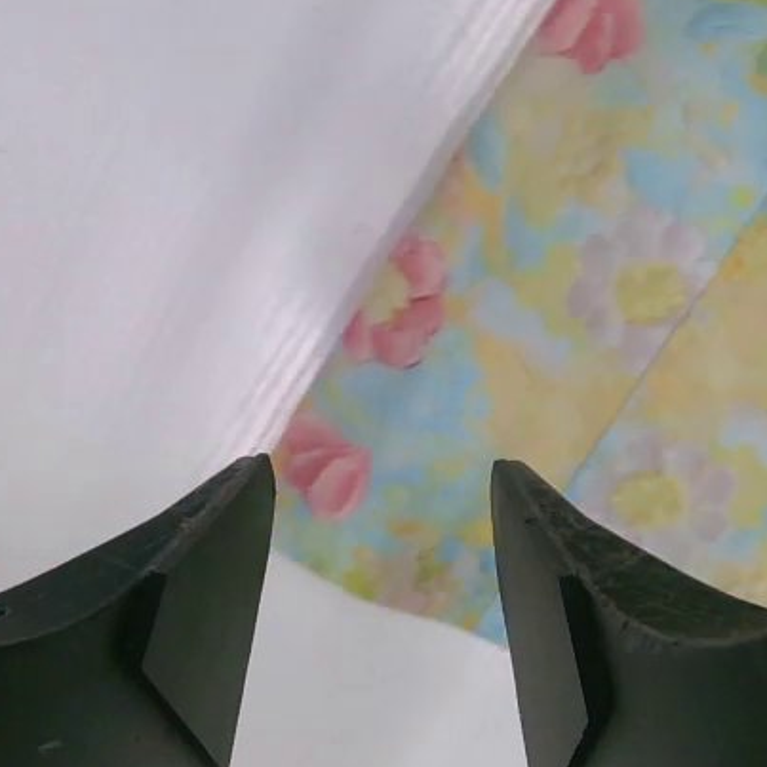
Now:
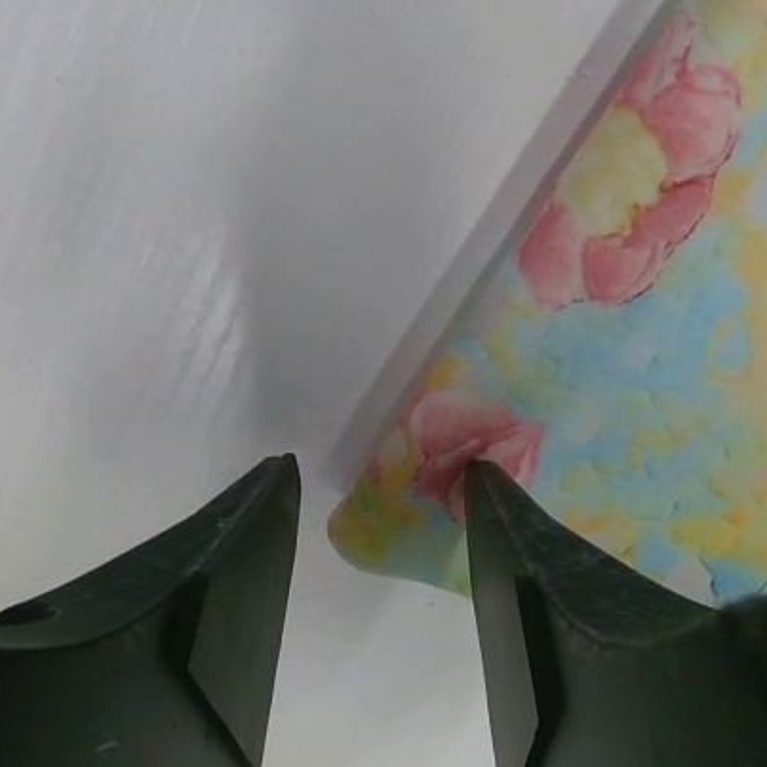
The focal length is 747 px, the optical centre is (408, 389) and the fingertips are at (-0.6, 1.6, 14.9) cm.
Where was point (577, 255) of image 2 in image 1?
[367, 334]
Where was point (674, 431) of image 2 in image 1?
[455, 461]
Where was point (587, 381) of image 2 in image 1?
[391, 422]
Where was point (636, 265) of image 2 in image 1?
[404, 344]
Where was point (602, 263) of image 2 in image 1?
[383, 341]
